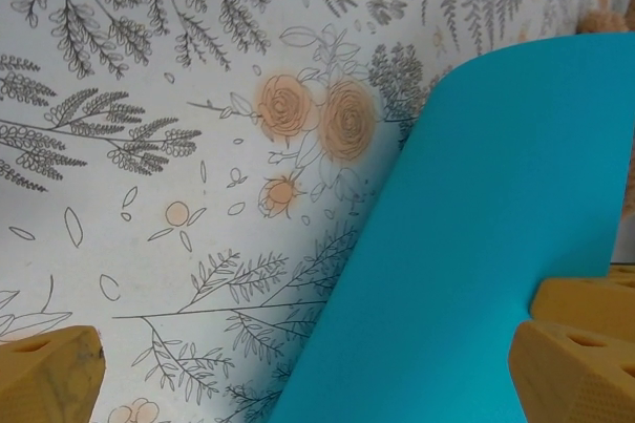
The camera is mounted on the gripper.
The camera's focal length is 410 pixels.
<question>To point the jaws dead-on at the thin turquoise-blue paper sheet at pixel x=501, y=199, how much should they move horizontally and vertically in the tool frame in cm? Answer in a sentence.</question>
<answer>Before approaching the thin turquoise-blue paper sheet at pixel x=501, y=199, the arm must first move 7.5 cm right and 0.1 cm up.</answer>
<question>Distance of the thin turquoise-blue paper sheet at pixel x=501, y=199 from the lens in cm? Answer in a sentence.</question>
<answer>Along the camera's viewing axis, the thin turquoise-blue paper sheet at pixel x=501, y=199 is 15.6 cm out.</answer>
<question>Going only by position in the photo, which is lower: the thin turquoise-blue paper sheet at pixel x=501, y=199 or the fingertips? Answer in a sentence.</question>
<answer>In the photo, the fingertips appear lower than the thin turquoise-blue paper sheet at pixel x=501, y=199.</answer>
